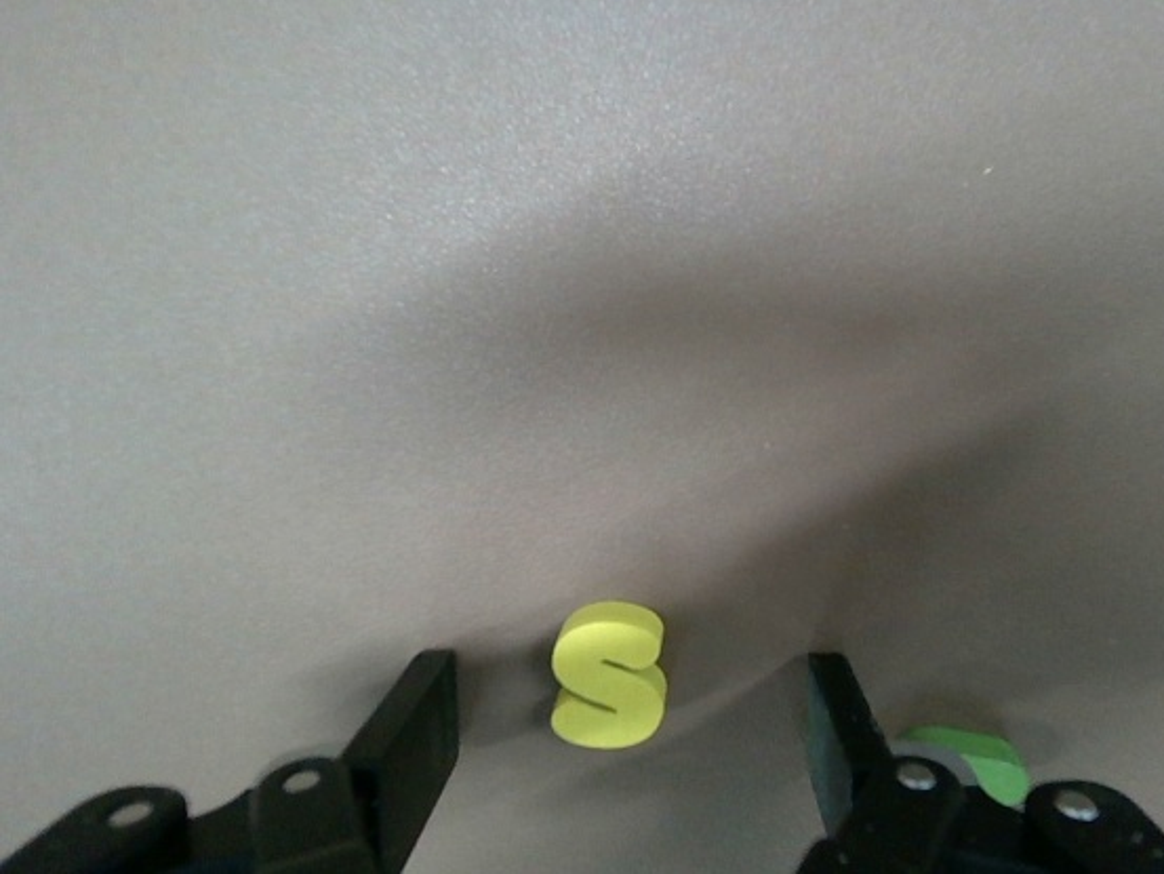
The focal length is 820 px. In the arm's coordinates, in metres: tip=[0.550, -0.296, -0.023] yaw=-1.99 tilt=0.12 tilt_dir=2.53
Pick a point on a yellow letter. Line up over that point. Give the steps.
Yellow letter: at (611, 704)
Going straight down, the gripper lands at: (629, 686)
Offset right in the image: about -0.001 m
Offset up in the image: about 0.009 m (measured in the arm's xy plane; from this camera angle, the point appears below the landing spot)
Image right, in the arm's axes = (cos(yaw), sin(yaw)) = (cos(-1.99), sin(-1.99)) = (-0.407, -0.913)
Image up, in the arm's axes = (-sin(yaw), cos(yaw)) = (0.913, -0.407)
Move = offset right * image right + offset up * image up = -0.001 * (-0.407, -0.913) + 0.009 * (0.913, -0.407) = (0.009, -0.003) m
Target = tip + move = (0.550, -0.296) + (0.009, -0.003) = (0.559, -0.299) m
Length of the move = sqrt(0.009^2 + (-0.003)^2) = 0.009 m
Already lined up (within 0.02 m)? 0.009 < 0.02, so yes
